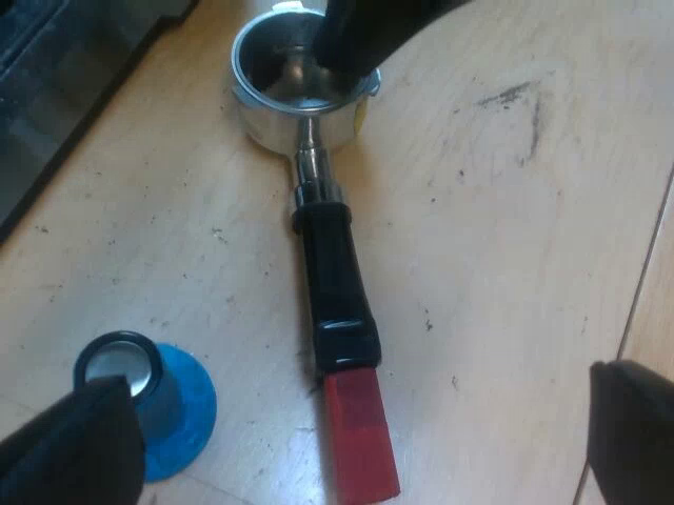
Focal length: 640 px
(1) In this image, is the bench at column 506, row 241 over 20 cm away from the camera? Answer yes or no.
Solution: yes
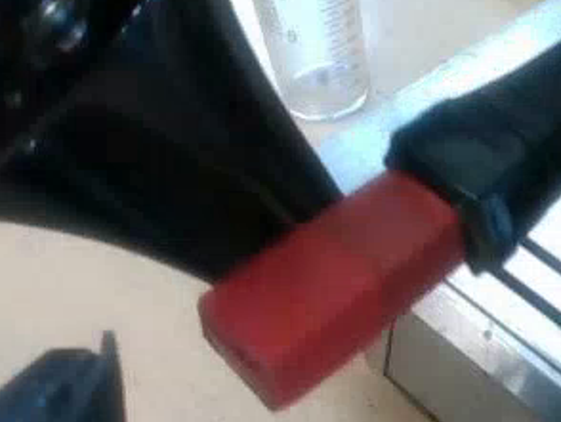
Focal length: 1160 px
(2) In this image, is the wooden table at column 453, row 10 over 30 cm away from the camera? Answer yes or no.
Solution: yes
